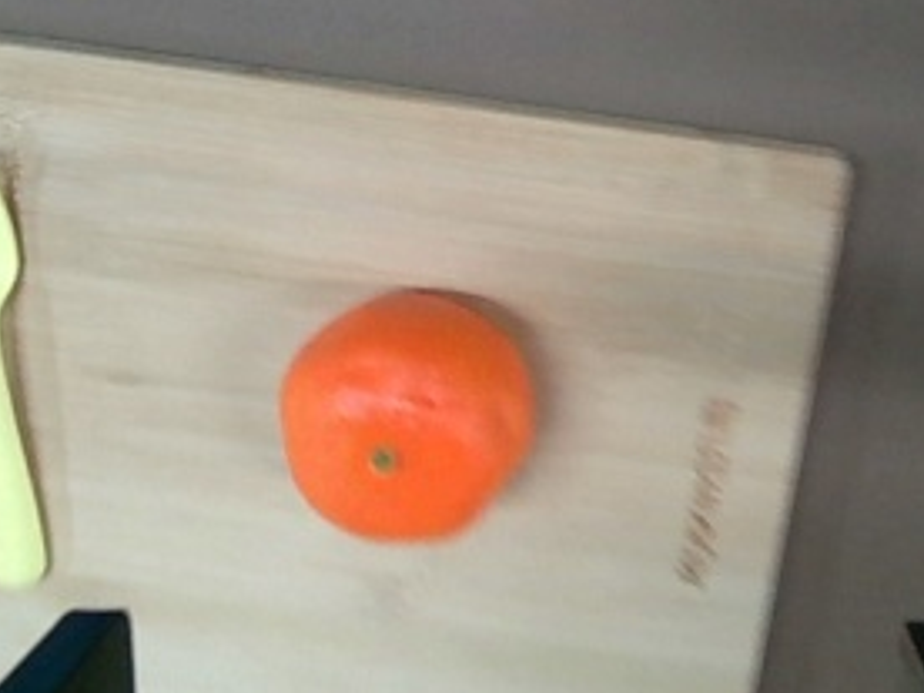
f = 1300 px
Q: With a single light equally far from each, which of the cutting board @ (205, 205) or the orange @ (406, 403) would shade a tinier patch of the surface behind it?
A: The orange.
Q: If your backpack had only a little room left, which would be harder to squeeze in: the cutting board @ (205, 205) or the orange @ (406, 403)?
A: The cutting board.
